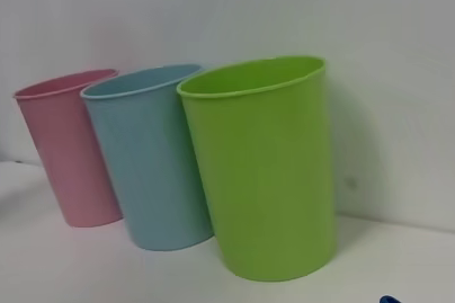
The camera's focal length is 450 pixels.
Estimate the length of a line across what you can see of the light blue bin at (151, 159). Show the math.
Real span ~ 26.2 cm
Edges: (141, 71), (152, 250)
Apparent span = sqrt((152 - 141)**2 + (250 - 71)**2) = 179 px
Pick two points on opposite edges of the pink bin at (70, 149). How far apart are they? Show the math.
Real span ~ 25.5 cm
Edges: (65, 76), (70, 225)
Apparent span = sqrt((70 - 65)**2 + (225 - 76)**2) = 149 px
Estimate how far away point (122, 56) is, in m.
0.723
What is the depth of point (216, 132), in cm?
44.4
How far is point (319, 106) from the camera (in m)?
0.444
